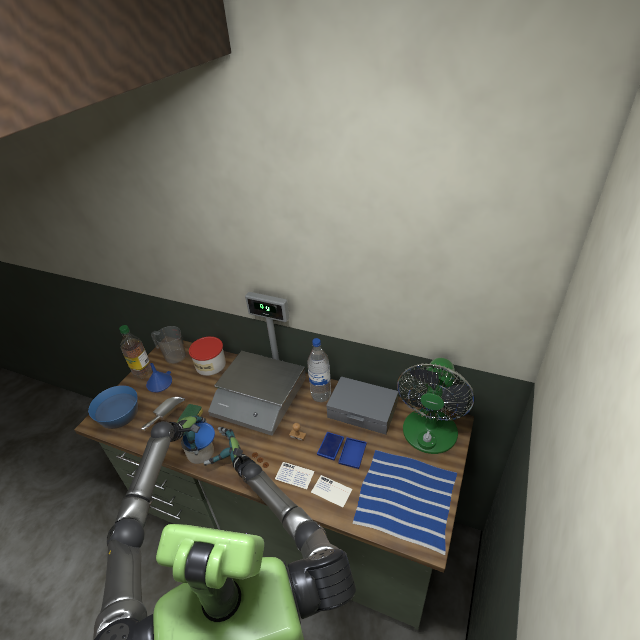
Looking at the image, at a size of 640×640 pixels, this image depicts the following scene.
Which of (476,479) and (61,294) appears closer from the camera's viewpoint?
(476,479)

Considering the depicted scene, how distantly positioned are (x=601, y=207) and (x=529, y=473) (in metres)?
0.76

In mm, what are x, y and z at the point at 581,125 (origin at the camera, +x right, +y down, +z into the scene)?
(630, -469, 1094)

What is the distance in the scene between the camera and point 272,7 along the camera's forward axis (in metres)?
1.20

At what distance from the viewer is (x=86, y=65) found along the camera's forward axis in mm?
898

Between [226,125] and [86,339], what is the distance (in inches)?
70.72

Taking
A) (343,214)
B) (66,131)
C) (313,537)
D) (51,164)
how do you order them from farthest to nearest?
(51,164), (66,131), (343,214), (313,537)

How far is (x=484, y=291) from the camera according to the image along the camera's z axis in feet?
4.83

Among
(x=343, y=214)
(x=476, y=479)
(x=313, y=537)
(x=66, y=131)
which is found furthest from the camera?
(x=476, y=479)

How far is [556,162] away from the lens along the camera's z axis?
1.16 m

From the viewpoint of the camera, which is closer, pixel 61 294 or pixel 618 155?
pixel 618 155

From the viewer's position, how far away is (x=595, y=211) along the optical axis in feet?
3.91

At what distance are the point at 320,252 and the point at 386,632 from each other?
1682mm

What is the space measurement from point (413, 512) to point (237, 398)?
0.80 metres

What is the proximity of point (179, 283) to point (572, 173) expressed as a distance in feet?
5.14

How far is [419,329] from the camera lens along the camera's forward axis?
5.482ft

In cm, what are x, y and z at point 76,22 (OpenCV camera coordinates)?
(-46.2, -56.4, 86.1)

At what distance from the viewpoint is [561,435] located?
1026 millimetres

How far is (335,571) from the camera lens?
0.98 m

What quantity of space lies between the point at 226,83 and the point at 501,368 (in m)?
1.32

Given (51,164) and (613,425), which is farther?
(51,164)

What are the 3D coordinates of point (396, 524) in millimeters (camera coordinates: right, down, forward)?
(253, 678, 1504)

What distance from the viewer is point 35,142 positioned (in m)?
1.85
